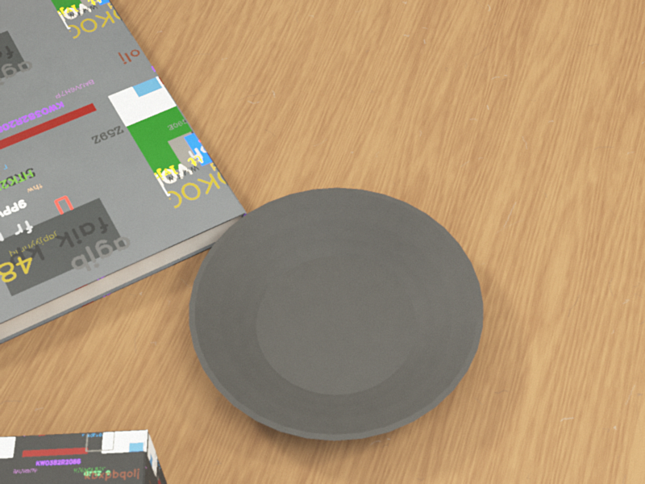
Of the two, the plate at (336,314) and point (43,59), which one is farther back?
Answer:
point (43,59)
Of the two, point (376,370) and point (628,41), which one is farther back?
Answer:
point (628,41)
Of point (101,92) and point (214,323), which one is farther from the camera?
Answer:
point (101,92)
Give the depth of point (397,185) relative to the camera. (Unit: cm) Number only.
Answer:
60.7
depth from camera for point (349,315)
(Unit: cm) Number only.
Answer:
55.4
How much is the distance from point (101,92) to the plate at (336,314) in cm? Number only.
Answer:
20.0
